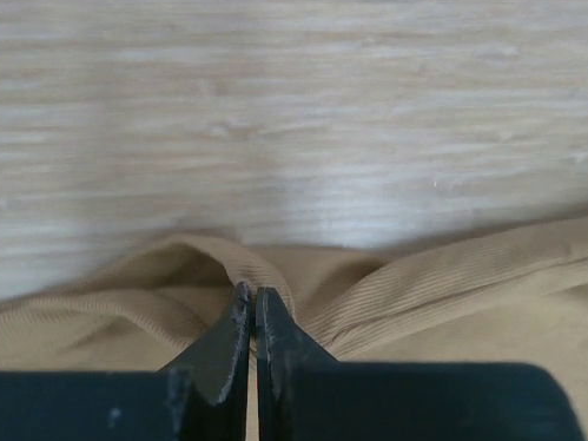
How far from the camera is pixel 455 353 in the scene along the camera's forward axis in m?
0.211

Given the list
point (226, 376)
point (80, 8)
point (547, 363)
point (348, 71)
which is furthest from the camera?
point (547, 363)

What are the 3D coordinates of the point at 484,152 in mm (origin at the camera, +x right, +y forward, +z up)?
(82, 205, 29)

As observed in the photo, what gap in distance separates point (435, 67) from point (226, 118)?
88 millimetres

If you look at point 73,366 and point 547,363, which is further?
point 547,363

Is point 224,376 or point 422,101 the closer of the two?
point 224,376

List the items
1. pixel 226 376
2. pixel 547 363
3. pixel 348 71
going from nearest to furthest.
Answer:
pixel 226 376, pixel 348 71, pixel 547 363

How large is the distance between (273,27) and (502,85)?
0.328 feet

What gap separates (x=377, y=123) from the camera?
0.194 metres

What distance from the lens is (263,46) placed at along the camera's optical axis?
0.593 ft

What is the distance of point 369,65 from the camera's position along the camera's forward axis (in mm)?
190

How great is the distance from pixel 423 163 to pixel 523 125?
0.048 metres

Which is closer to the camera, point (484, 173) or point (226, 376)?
point (226, 376)

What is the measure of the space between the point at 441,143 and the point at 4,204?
0.580 feet

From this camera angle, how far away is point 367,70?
19.0 cm

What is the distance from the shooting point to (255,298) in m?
0.134

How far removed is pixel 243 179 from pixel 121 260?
58mm

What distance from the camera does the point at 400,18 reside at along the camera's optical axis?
0.190 m

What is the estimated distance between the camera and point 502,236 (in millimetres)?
204

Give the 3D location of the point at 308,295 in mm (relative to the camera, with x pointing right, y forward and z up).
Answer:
(6, 192, -31)

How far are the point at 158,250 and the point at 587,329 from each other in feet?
0.653

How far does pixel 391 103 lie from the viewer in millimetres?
194

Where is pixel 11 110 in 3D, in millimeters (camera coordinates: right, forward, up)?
(-104, 165, 41)
